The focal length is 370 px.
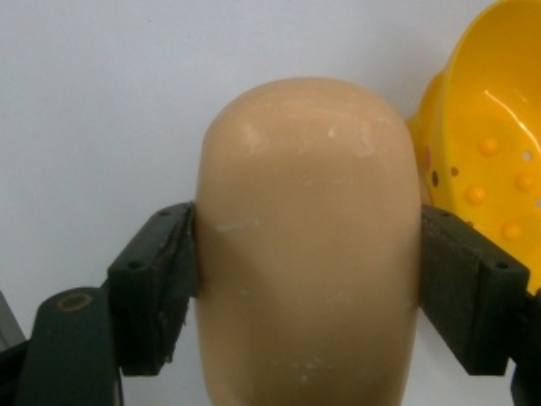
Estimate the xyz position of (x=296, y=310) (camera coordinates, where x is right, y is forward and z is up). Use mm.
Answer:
(6, 79, -23)

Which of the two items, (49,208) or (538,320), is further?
(49,208)

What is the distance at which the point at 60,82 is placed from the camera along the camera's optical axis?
0.580 feet

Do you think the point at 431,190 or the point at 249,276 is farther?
the point at 431,190

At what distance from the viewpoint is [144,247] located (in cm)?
7.2

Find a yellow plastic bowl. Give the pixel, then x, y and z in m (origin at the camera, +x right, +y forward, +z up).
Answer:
[519,161], at (0.110, 0.162, 0.018)

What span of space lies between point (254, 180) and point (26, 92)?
160 mm

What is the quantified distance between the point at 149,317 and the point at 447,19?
0.628 ft

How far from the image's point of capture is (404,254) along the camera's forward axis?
0.277 feet

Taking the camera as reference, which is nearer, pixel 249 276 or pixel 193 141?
pixel 249 276

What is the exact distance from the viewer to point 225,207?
3.16 inches

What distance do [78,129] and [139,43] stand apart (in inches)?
2.03

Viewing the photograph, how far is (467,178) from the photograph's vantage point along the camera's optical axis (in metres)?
0.16

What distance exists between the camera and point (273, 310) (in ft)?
0.26

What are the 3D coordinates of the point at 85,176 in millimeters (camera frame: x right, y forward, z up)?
(-91, 177, 13)

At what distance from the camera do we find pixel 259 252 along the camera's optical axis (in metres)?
0.08

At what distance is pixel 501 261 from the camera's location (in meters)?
0.07

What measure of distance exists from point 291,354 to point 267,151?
0.145ft
